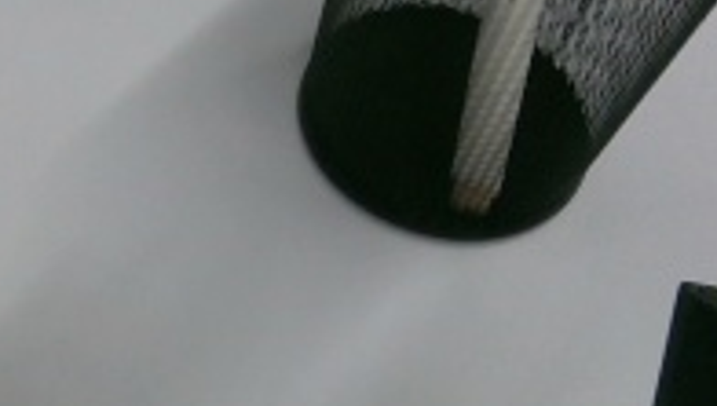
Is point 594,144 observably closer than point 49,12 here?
Yes

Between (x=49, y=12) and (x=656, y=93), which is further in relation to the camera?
(x=656, y=93)

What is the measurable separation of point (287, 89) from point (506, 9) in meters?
0.090

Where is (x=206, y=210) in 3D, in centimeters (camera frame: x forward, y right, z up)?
(21.1, -4.1, -0.2)

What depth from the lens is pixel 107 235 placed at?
7.89 inches

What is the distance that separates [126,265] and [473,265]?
0.300 ft

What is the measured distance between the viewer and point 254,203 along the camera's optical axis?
0.215 metres

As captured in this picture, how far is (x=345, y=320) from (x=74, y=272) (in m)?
0.070

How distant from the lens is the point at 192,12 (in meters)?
0.251

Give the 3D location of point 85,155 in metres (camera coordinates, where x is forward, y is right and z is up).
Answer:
(0.213, -0.076, 0.014)

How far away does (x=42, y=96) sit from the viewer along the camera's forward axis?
0.725ft

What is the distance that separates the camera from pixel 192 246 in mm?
204

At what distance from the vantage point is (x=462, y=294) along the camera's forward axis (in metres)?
0.213

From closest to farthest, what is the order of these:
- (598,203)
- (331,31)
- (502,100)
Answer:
(502,100) < (331,31) < (598,203)

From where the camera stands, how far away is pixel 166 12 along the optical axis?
249 mm

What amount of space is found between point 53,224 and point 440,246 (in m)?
0.103

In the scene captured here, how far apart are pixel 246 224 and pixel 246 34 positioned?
2.75 inches

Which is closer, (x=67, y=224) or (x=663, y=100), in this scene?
(x=67, y=224)

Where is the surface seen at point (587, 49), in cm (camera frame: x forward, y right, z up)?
(17.1, 4.4, 3.0)

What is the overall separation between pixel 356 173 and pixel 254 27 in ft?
0.216

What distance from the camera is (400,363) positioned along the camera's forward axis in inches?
7.81

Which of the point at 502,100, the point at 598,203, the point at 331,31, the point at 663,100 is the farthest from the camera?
the point at 663,100

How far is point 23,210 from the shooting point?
19.9 centimetres
